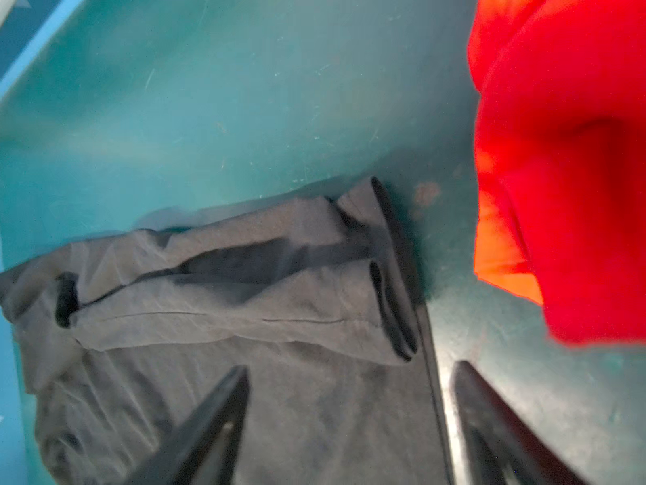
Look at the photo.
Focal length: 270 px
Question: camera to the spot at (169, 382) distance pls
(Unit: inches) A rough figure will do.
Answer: 12 in

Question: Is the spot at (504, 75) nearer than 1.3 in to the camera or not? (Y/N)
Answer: N

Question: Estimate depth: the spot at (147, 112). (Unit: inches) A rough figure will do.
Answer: 11 in

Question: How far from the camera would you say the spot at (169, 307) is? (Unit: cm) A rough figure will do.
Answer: 24 cm

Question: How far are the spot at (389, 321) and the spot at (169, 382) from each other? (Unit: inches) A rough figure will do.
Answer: 11 in

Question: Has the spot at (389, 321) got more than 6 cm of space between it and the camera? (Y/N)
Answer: Y

